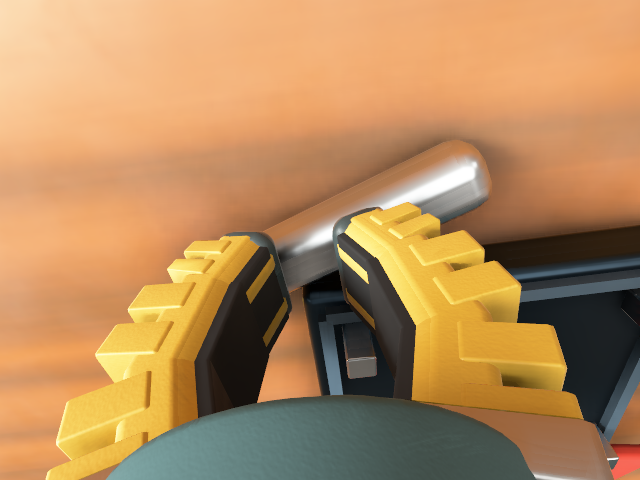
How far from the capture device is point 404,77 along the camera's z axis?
12.0cm

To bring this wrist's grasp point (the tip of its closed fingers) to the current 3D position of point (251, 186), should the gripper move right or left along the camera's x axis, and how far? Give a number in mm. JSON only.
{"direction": "left", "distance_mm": 22}

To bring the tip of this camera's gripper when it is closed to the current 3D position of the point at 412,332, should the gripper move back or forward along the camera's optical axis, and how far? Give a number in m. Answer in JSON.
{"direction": "back", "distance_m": 0.042}

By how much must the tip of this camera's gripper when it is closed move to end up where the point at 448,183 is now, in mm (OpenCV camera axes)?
(41, -29, -2)

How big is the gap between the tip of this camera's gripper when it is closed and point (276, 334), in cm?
2.0

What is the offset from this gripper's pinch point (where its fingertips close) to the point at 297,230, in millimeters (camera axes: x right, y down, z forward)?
(-5, -16, 11)

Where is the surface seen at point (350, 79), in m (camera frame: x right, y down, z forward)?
(0.009, -0.049, 0.119)

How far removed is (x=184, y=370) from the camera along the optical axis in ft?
0.249

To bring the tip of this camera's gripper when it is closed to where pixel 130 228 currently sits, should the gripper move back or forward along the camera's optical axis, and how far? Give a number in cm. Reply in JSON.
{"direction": "forward", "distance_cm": 2.6}

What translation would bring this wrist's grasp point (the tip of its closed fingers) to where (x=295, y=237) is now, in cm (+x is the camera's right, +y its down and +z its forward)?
(-0.5, -1.3, 0.9)

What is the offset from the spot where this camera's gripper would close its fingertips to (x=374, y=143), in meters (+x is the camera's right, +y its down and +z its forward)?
(0.021, -0.045, 0.013)

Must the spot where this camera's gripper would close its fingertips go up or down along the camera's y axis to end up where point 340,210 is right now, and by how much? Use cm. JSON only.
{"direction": "up", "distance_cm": 2.2}

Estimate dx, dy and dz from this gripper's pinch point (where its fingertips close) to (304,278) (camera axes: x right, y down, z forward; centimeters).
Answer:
(-0.3, 0.1, 1.5)

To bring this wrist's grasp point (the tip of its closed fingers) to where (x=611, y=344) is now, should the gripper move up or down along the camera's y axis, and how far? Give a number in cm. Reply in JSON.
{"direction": "down", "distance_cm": 3.0}

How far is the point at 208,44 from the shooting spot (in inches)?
4.42

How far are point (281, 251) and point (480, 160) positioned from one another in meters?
0.067

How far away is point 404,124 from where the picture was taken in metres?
0.127

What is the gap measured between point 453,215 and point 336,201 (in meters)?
0.037

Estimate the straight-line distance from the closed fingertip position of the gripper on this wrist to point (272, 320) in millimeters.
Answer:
16
